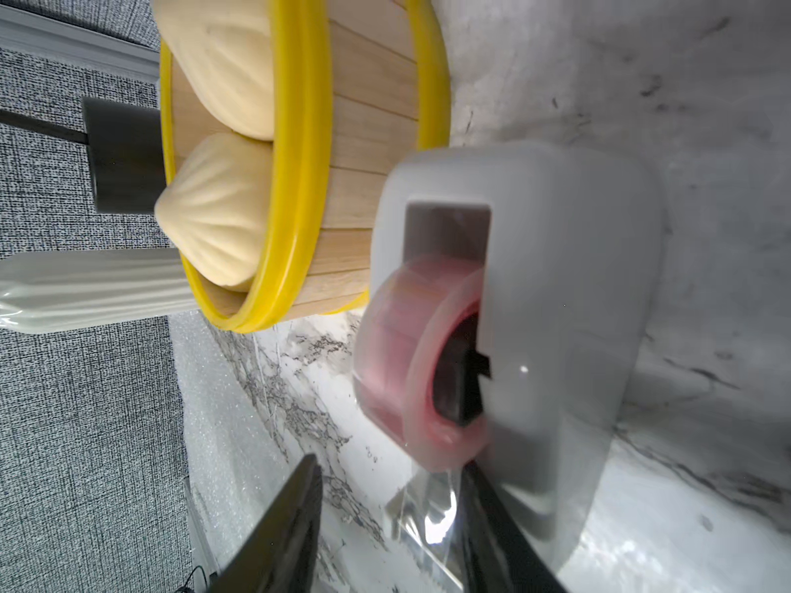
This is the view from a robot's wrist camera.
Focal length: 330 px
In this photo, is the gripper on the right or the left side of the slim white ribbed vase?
right
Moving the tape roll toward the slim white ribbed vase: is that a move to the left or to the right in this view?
left
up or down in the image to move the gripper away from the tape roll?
down
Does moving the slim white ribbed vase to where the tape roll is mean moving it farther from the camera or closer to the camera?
closer
